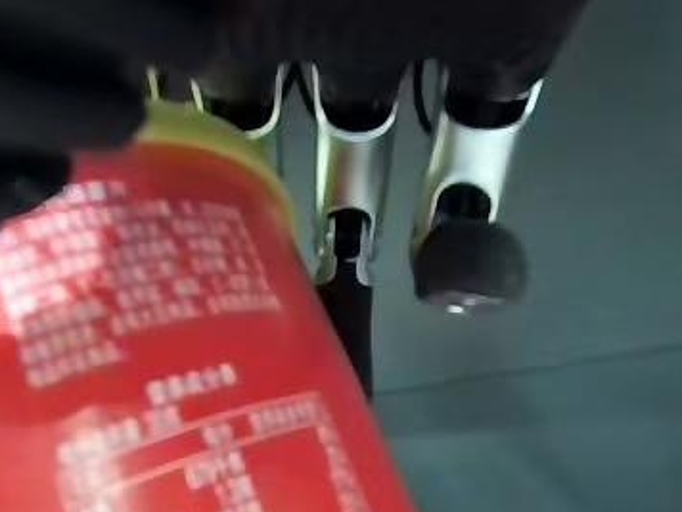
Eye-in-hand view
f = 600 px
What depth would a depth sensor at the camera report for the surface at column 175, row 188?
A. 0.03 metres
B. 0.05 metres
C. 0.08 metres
C. 0.08 metres

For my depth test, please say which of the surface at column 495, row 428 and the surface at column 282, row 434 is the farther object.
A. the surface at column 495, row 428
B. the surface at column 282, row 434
A. the surface at column 495, row 428

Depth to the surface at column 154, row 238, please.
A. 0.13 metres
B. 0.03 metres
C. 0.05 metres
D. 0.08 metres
D. 0.08 metres

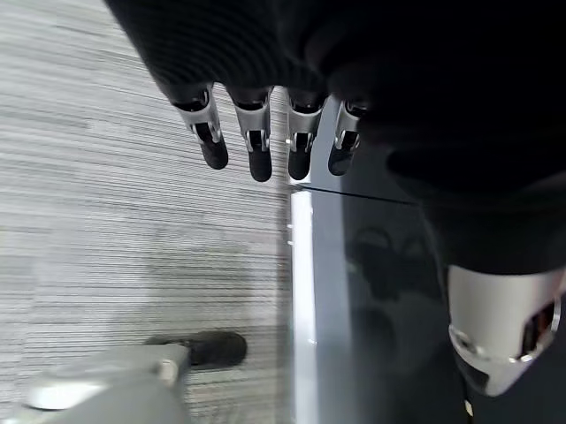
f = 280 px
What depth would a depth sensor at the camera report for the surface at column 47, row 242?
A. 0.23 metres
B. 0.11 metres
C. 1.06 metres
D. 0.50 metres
D. 0.50 metres

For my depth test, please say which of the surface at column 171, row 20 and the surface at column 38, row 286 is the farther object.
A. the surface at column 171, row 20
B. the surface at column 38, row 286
B. the surface at column 38, row 286

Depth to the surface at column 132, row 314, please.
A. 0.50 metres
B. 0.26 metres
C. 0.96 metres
A. 0.50 metres

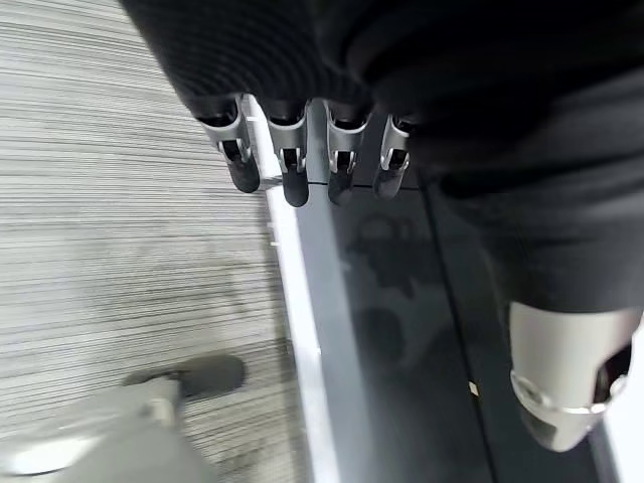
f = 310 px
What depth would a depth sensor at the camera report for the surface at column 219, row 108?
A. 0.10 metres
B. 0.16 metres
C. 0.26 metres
A. 0.10 metres

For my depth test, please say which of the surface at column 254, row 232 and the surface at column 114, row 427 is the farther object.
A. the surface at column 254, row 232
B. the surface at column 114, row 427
A. the surface at column 254, row 232

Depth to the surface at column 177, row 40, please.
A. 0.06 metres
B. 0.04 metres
A. 0.06 metres

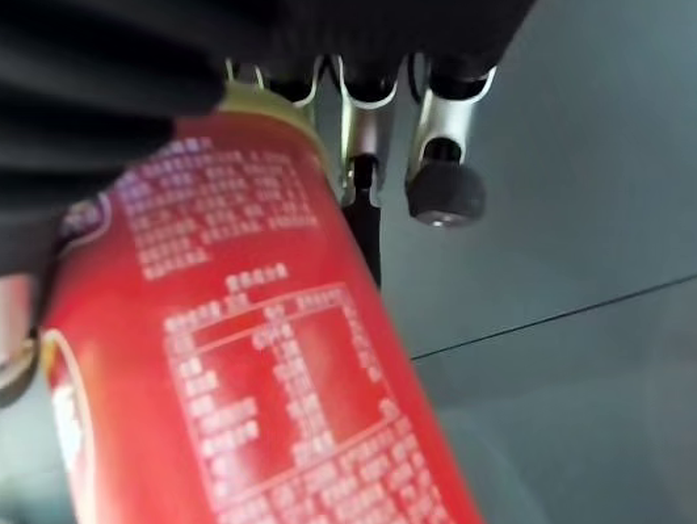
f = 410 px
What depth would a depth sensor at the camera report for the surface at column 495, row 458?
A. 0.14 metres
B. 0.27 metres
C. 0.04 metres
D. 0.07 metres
B. 0.27 metres

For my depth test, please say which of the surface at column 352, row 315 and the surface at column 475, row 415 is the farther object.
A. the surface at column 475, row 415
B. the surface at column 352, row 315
A. the surface at column 475, row 415

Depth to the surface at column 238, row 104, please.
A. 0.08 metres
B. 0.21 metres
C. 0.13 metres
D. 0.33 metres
A. 0.08 metres

